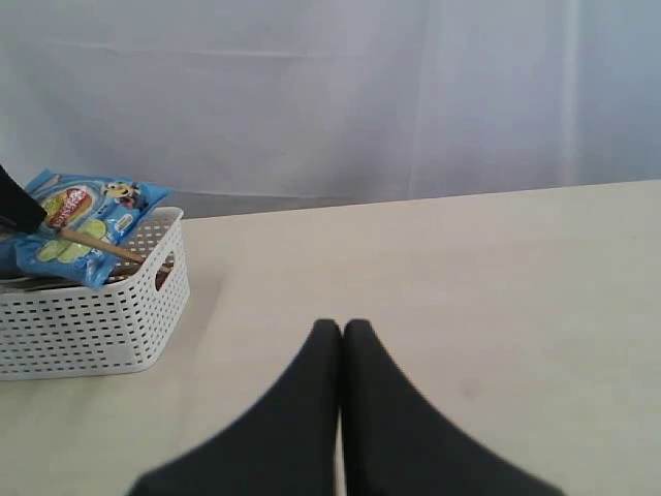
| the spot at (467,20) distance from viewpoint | 71.3 cm |
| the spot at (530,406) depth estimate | 36.2 cm |
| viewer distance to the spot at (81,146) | 77.5 cm |
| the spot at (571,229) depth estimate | 59.6 cm |
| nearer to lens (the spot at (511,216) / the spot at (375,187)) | the spot at (511,216) |
